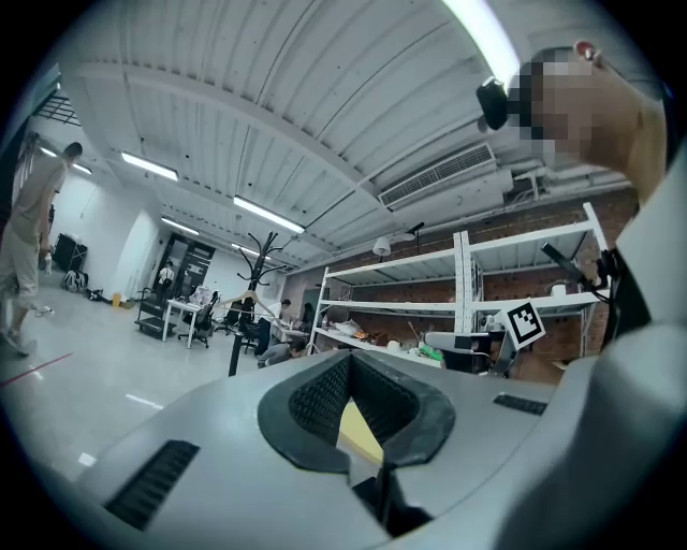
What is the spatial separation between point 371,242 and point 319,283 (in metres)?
1.854

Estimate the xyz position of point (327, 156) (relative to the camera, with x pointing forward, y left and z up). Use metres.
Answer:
(1.502, 0.182, 1.249)

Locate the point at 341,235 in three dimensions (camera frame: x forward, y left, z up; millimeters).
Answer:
(3427, 68, 812)

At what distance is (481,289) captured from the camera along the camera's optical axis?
1.270m

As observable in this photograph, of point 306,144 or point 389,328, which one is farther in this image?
point 389,328

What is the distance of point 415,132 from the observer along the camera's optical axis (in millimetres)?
1169

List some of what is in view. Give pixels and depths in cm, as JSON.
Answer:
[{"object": "rack", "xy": [245, 312], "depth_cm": 97.8}]

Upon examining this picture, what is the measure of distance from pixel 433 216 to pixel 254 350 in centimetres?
426.9

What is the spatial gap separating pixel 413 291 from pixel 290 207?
2468mm

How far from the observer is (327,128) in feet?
4.240

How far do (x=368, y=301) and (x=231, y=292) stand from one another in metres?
5.026

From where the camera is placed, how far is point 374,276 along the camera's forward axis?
215.8cm

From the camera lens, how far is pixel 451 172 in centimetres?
122.7

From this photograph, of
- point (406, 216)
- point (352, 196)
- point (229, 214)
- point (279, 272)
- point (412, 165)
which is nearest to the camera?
point (412, 165)

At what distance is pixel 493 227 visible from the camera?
4.578 ft

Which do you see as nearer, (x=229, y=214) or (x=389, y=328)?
(x=389, y=328)

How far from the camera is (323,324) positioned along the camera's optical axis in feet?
7.664

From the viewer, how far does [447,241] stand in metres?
1.844
